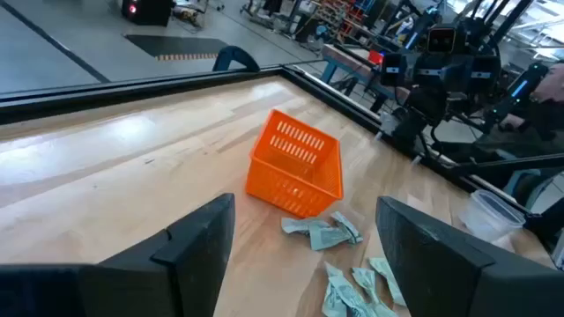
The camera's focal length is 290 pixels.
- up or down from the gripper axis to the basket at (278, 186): Down
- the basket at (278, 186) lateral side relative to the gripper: Left
